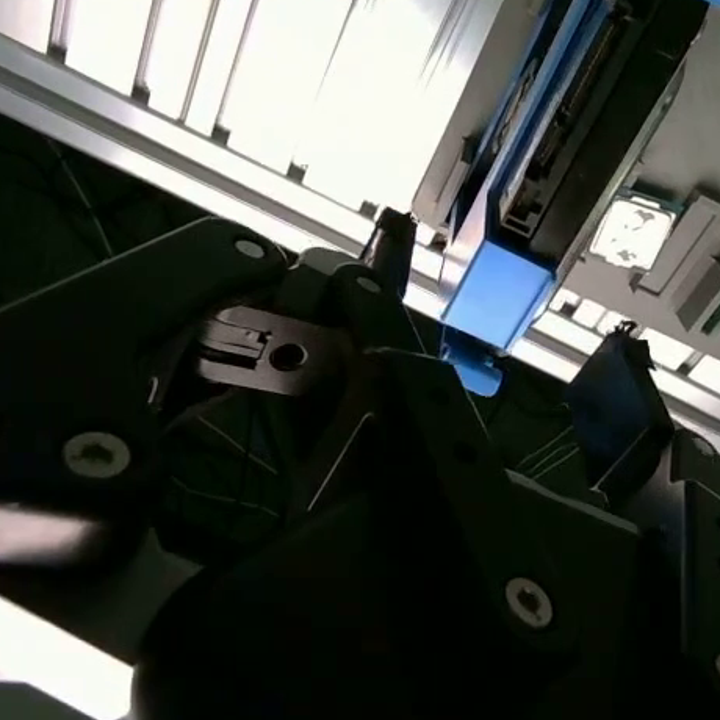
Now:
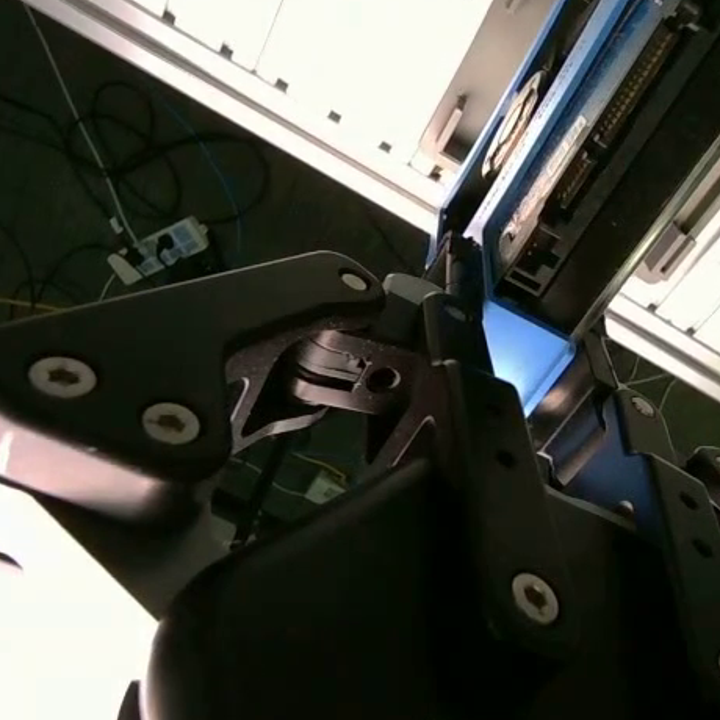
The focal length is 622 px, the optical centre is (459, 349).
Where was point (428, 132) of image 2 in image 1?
[423, 190]
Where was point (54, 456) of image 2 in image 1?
moved
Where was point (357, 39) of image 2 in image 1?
[318, 70]
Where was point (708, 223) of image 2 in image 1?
out of view
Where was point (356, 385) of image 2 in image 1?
moved
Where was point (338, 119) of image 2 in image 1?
[302, 179]
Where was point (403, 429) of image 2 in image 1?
on the gripper
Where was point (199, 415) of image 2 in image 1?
on the gripper
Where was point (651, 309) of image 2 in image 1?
out of view
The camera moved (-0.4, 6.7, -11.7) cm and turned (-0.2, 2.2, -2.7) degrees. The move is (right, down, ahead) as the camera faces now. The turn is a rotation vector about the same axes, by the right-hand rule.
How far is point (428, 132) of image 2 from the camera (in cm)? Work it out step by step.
Match in image 1: (423, 190)
Lens distortion: small
Without the rotation = (423, 190) rotated by (0.2, -2.2, 2.7) degrees = (407, 185)
Shift in y = 185 − 132 = 53 px
Pixels from centre = 185 − 349 = -164 px
Depth = (focal length × move down − pixels from centre × move ahead) / shift = (622 × 6.7 − (-164) × (-11.7)) / 53 = (4167.4 − 1918.8) / 53 = 2248.6 / 53 = 42.4 cm
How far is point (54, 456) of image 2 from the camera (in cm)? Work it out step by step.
Match in image 1: it moved, so can't triangulate
Estimated depth ≈ 6.2 cm
